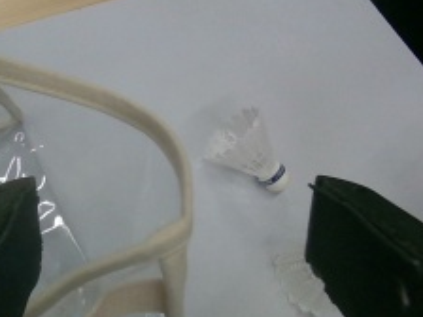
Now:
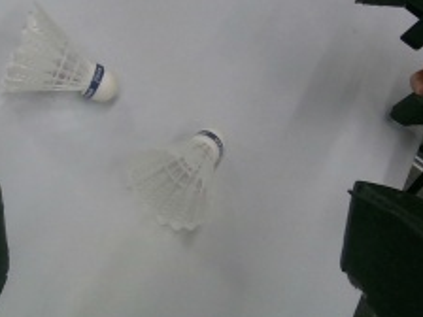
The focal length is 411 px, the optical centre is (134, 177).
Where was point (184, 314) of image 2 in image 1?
out of view
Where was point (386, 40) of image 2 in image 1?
out of view
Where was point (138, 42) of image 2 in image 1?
[306, 152]
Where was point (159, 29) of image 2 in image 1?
[324, 146]
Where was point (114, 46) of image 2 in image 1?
[288, 149]
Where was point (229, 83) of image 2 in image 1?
hidden
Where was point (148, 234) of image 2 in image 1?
[279, 306]
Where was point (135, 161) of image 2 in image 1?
[282, 245]
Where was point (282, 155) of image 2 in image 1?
hidden
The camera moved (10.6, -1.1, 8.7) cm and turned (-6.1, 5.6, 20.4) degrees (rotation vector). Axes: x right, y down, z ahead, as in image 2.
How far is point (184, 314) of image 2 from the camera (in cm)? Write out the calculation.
Same point in image 1: out of view, so can't triangulate
Estimated depth ≈ 27.5 cm
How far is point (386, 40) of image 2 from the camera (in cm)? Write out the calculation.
Same point in image 1: out of view, so can't triangulate
Estimated depth ≈ 42.1 cm
